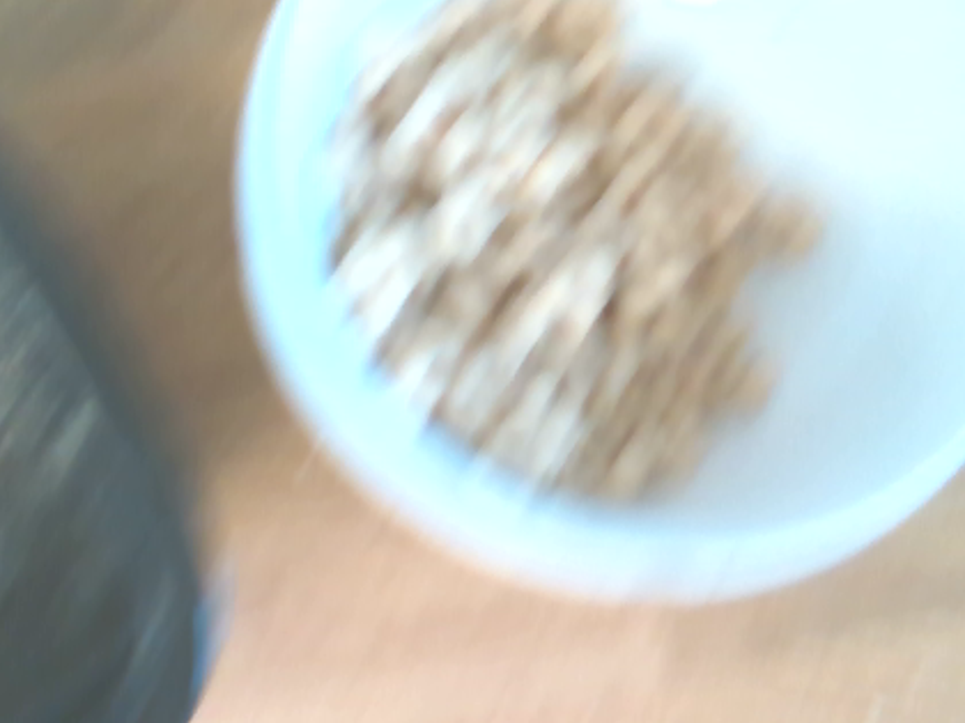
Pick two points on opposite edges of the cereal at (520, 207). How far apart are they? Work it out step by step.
True size ≈ 10.0 cm
Edge pixels: (387, 58), (713, 423)
Size in pixels = √((713 - 387)² + (423 - 58)²) = 489 px
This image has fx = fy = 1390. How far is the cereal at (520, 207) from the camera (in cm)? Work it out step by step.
Distance = focal length × true size / size in pixels = 1390 × 10.0 / 489 = 28.4 cm
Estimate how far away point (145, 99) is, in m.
0.301
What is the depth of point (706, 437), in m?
0.281
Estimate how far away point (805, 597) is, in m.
0.279
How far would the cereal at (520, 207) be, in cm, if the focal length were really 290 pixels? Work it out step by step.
Distance = focal length × true size / size in pixels = 290 × 10.0 / 489 = 5.9 cm
